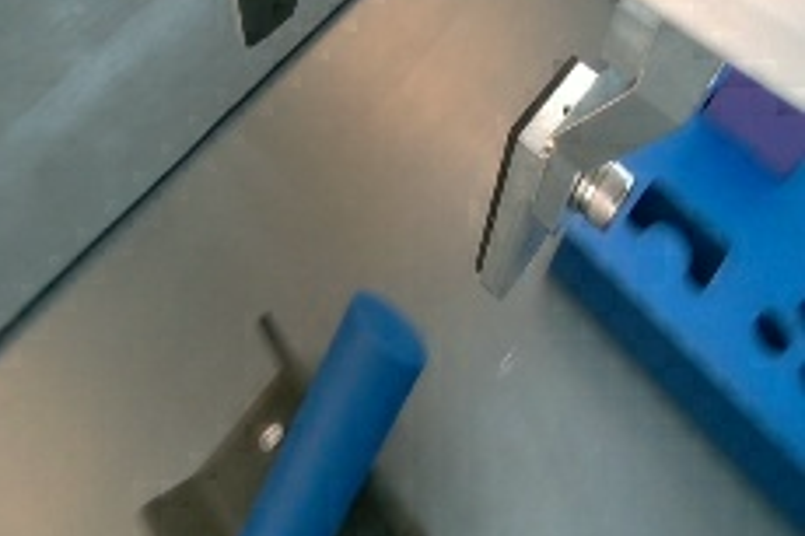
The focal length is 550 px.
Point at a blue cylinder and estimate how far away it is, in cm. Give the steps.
Position in the image: (372, 359)
Edge pixels: (275, 463), (350, 501)
Size in the image = √((350 − 275)² + (501 − 463)²) = 84 px
Real size ≈ 3.9 cm
Distance = focal length × real size / size in the image = 550 × 3.9 / 84 = 25.5 cm
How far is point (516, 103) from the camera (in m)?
0.416
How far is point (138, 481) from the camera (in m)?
0.342
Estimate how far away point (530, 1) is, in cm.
45.0
